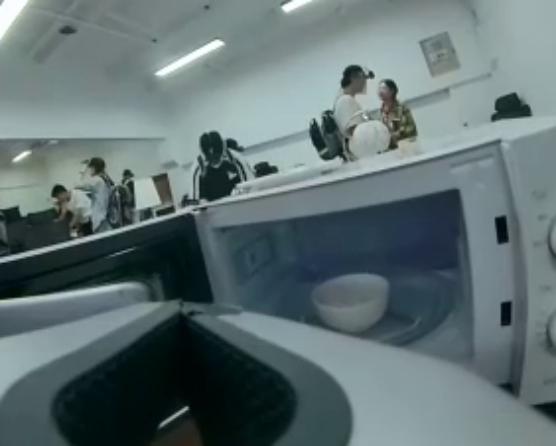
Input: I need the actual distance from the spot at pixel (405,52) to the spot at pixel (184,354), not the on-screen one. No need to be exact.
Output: Estimated: 477 centimetres.
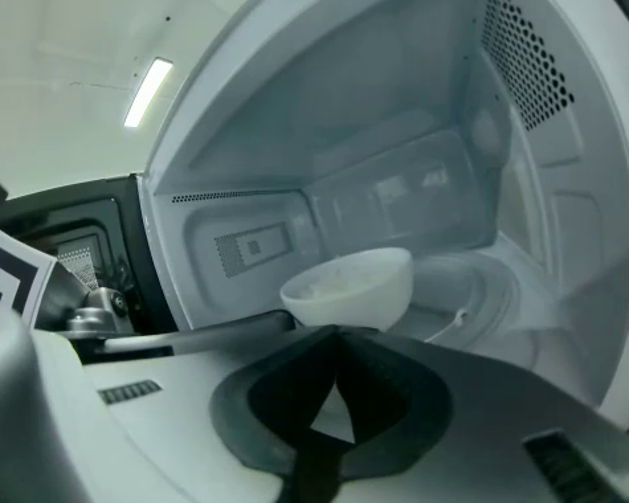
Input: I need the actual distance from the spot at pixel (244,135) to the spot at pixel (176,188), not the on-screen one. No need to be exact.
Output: Estimated: 10 centimetres.
